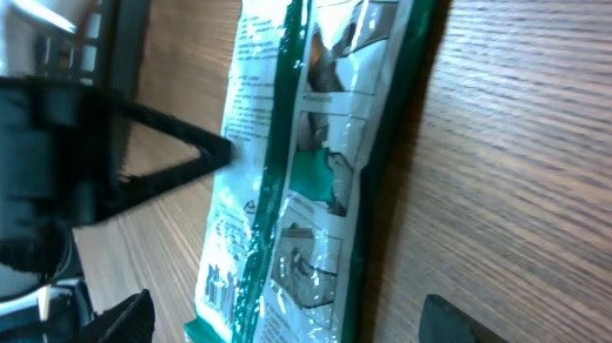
[request] distance point <25, 287> and point <457, 127>
In inches, please.
[reply] 70.0
[request] distance point <403, 74> and point <277, 241>
In inches, please.
[reply] 3.8
[request] distance point <170, 214> and point <371, 13>
In inches, please.
[reply] 10.2
[request] farther from camera: point <170, 214> than point <25, 287>?
[reply] No
[request] between point <38, 318> and point <457, 127> which is further from camera
[reply] point <38, 318>
